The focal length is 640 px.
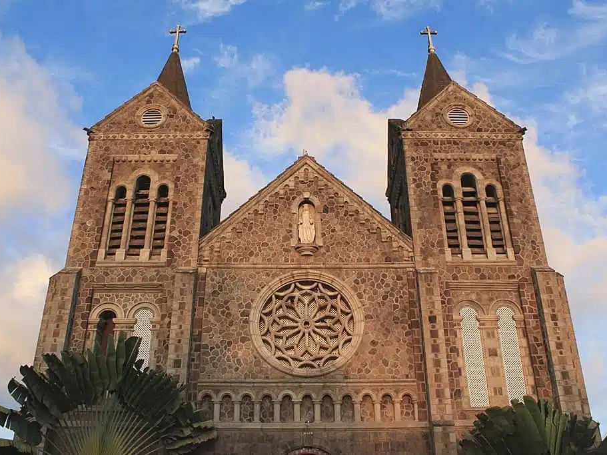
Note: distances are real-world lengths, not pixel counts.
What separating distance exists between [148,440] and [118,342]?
8.54ft

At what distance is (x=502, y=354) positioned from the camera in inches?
755

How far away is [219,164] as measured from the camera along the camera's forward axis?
2730cm

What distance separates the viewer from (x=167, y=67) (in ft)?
89.5

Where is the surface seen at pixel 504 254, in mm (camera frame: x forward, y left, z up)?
(20967, -6570, -895)

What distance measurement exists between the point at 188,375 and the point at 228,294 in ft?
9.32

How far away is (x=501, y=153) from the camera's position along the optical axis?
22947 mm

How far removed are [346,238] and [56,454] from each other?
34.8 feet

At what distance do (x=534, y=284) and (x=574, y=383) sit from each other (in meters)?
3.24

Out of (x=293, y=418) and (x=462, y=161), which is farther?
(x=462, y=161)

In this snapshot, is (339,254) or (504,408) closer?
(504,408)

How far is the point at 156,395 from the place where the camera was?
647 inches

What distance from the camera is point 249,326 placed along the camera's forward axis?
64.3ft

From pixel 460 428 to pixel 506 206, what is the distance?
791cm

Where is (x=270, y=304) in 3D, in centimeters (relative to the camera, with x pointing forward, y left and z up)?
(2011, 104, -242)

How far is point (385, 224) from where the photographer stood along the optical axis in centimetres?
2132

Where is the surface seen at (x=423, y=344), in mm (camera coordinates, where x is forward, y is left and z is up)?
(19106, -3576, -3496)

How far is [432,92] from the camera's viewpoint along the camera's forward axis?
25825 millimetres

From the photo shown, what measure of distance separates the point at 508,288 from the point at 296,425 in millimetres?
7893

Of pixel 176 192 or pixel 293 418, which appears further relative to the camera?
pixel 176 192

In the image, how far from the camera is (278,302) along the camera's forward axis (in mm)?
20134
